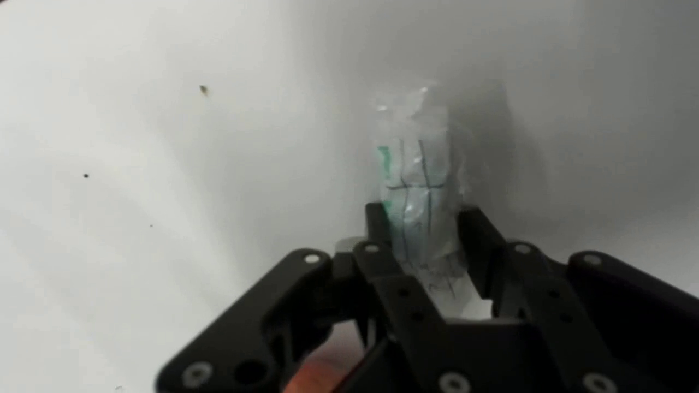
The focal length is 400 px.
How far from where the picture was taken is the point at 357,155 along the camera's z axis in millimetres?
151

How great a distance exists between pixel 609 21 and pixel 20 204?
226mm

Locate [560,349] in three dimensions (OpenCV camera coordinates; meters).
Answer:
(0.040, 0.029, 0.076)

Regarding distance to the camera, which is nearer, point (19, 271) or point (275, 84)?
point (275, 84)

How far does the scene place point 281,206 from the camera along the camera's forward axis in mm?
159

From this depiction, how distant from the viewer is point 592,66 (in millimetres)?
140

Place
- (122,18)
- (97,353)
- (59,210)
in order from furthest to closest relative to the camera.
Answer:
(97,353)
(59,210)
(122,18)

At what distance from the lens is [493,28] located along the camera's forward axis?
13.5 centimetres

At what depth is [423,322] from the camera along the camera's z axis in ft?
0.280

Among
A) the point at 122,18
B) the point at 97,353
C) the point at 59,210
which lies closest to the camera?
the point at 122,18

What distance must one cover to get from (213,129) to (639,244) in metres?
0.178

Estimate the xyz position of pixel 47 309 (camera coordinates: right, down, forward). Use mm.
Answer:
(-134, 49, 178)

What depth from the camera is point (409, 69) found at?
0.458 ft

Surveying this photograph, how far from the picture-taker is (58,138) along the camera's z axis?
0.147 metres

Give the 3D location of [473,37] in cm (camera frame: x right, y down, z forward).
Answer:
(4.1, -5.5, 13.6)

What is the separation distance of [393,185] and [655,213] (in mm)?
111

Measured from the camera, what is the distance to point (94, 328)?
183 mm

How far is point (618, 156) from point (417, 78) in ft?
0.275

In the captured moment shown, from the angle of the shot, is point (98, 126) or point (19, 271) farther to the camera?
point (19, 271)

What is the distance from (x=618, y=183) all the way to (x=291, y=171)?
12.8 centimetres

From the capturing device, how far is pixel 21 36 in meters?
0.133

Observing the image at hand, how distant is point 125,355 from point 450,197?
0.550 ft

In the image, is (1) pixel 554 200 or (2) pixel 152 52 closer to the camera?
(2) pixel 152 52
